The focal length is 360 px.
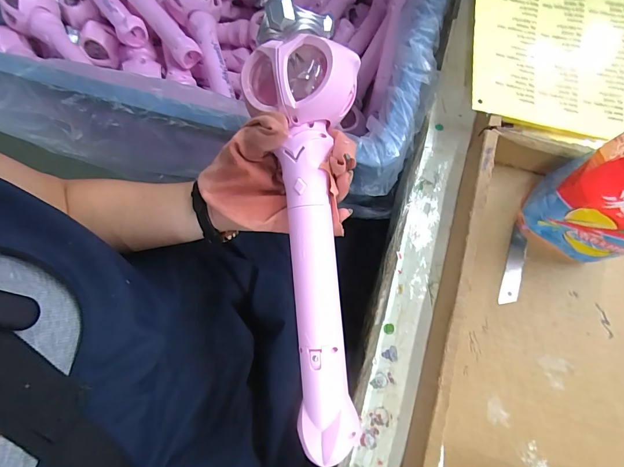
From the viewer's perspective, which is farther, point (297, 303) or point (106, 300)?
point (297, 303)

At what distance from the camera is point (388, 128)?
39.5 cm

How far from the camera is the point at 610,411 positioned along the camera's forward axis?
34.5 centimetres

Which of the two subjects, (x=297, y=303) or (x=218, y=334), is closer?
(x=297, y=303)

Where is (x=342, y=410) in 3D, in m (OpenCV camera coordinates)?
(0.023, 0.135, 0.283)

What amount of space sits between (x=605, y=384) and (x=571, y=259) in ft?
0.396

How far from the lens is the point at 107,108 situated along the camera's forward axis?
42.4 cm

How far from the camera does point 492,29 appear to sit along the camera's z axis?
0.377 m

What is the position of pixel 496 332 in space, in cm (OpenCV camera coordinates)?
(18.1, 9.6, 36.0)

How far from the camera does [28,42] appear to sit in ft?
2.123

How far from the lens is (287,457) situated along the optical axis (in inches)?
16.46

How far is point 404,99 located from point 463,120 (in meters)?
0.084

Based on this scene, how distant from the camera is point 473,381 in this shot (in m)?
0.351

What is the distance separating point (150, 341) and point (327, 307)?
137 mm

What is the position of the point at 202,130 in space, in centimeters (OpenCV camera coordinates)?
(-12.8, -12.1, 41.3)

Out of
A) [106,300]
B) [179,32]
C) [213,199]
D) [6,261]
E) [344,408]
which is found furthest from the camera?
[179,32]

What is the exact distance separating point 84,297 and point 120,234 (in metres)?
0.119

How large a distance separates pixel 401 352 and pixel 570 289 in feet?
0.609

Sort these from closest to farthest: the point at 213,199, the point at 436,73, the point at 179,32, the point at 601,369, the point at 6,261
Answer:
1. the point at 6,261
2. the point at 213,199
3. the point at 601,369
4. the point at 436,73
5. the point at 179,32

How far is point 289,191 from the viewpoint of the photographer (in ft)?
0.969

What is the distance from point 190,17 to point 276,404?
0.620m

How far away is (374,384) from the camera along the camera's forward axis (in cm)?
35.7

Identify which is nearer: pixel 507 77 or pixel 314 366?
pixel 314 366
